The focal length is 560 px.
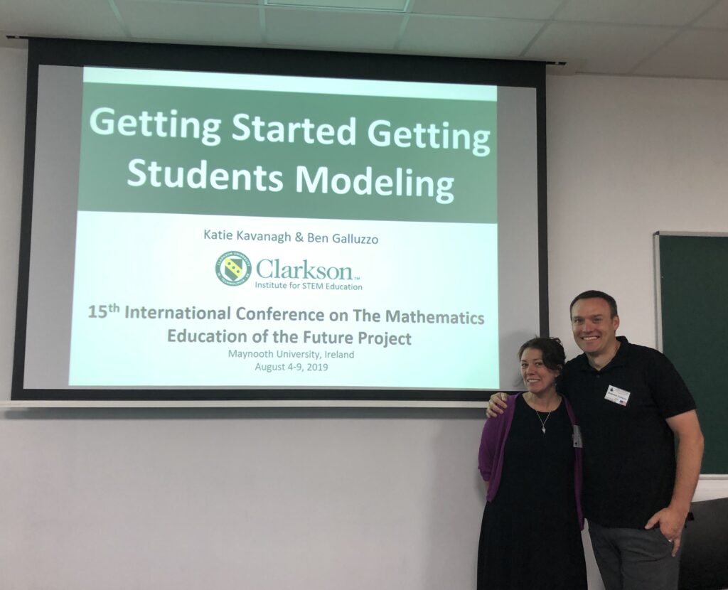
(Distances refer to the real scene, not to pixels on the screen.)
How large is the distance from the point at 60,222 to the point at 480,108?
197 centimetres

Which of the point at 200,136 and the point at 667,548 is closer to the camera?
the point at 667,548

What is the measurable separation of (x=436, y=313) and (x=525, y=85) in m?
1.17

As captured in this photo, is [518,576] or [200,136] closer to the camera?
[518,576]

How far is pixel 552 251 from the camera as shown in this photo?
2709mm

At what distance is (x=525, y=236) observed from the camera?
2586 mm

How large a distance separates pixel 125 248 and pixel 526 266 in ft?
5.93

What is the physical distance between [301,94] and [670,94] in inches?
73.0

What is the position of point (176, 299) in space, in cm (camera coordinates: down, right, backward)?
(2, -82, -244)

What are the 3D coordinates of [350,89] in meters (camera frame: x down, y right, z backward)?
(-0.96, -0.06, -2.59)

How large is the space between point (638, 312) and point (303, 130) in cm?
182

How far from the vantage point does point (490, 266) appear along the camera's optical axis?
8.40 ft

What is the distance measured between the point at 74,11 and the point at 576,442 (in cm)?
263

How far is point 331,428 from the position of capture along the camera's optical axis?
8.30 feet

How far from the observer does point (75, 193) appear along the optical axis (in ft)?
8.04

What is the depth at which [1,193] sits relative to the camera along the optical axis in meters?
2.51

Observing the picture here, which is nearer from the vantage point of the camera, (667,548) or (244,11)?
(667,548)

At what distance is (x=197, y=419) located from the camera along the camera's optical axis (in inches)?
97.8

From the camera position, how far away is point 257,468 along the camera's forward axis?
2486 millimetres

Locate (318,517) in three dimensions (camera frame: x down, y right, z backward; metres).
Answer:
(1.00, -0.21, -2.49)

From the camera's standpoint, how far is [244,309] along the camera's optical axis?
245 cm
